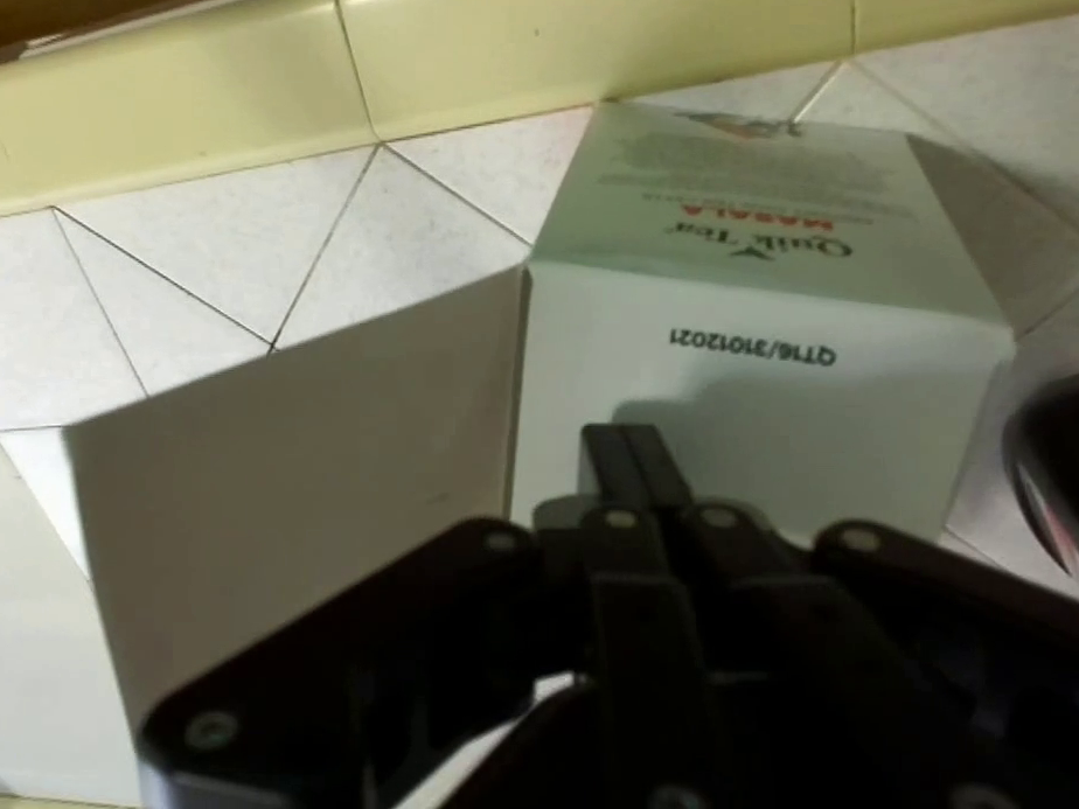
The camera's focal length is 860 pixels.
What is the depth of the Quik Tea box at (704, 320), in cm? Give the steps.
Real span: about 9.1 cm
Edge pixels: (530, 307), (1013, 345)
Span in the image = sqrt((1013 - 530)^2 + (345 - 307)^2) = 484 px
Depth = focal length * real span / span in the image = 860 * 9.1 / 484 = 16.2 cm
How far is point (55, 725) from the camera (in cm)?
73.9
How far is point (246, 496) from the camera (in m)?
0.145
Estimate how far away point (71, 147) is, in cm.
33.5
